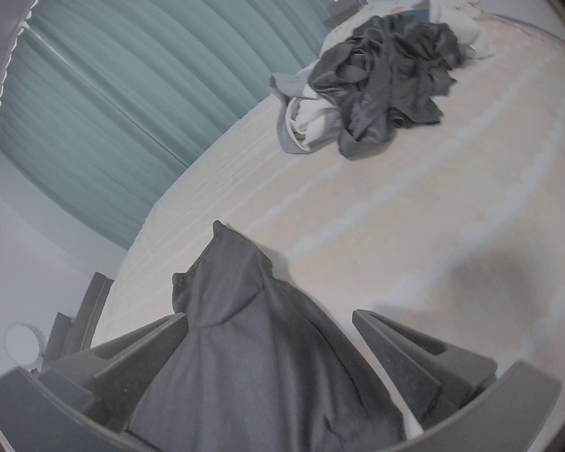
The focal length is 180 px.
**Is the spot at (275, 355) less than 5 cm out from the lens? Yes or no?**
No.

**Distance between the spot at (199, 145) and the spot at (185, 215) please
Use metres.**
1.075 m.

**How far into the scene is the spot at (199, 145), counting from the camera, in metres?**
1.280 m.

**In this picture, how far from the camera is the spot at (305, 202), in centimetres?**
21.0 cm.

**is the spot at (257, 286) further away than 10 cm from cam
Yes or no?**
Yes.

